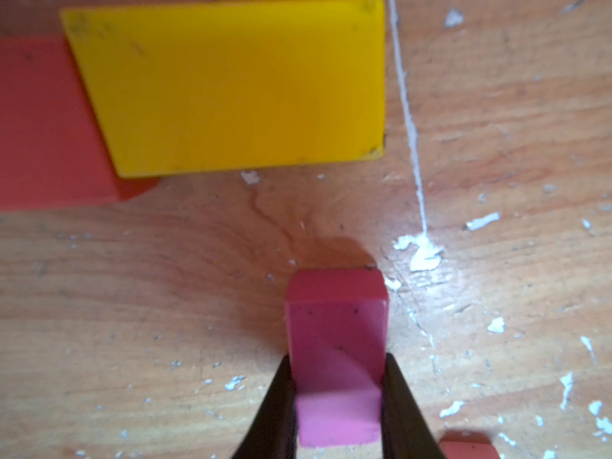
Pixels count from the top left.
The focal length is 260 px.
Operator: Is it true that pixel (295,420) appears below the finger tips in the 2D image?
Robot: yes
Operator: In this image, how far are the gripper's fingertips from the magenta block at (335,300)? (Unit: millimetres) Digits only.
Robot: 39
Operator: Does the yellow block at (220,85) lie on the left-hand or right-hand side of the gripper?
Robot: left
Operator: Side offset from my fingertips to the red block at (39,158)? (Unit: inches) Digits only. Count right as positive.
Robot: -2
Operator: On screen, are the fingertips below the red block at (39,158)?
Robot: yes
